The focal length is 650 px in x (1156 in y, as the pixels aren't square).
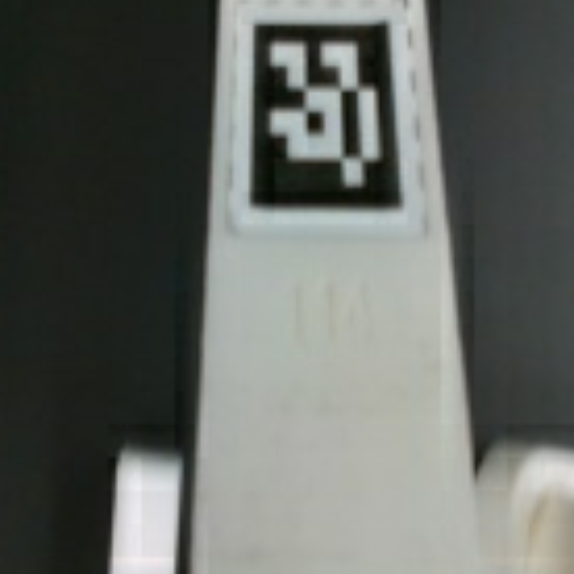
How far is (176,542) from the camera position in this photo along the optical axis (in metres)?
0.210

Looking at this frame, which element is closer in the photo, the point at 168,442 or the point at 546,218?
the point at 168,442

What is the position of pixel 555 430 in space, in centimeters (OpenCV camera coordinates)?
(10.8, 3.2, 26.6)

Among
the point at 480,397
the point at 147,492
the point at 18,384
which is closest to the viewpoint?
the point at 147,492

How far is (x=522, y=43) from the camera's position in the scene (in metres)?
0.272

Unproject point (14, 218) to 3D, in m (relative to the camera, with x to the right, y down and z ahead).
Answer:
(-0.098, -0.014, 0.235)

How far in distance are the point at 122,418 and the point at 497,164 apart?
158 millimetres

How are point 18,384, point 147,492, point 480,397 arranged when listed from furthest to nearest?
1. point 480,397
2. point 18,384
3. point 147,492

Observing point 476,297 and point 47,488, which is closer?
point 47,488

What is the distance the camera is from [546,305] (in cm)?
26.8

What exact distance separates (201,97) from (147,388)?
0.065 meters

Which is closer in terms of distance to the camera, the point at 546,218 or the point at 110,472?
the point at 110,472

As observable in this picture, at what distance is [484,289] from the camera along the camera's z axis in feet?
0.866

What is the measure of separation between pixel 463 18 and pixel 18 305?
18.3 centimetres

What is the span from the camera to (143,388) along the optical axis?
240 millimetres

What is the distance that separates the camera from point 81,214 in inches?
9.42

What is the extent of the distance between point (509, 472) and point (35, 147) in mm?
185

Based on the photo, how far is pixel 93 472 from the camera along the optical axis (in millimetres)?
236

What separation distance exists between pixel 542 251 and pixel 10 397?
0.681 feet

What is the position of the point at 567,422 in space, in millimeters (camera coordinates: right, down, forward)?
(113, 31, 268)

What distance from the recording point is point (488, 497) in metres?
0.245

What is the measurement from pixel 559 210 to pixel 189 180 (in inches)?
5.93

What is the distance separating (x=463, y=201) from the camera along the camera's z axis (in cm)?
26.5
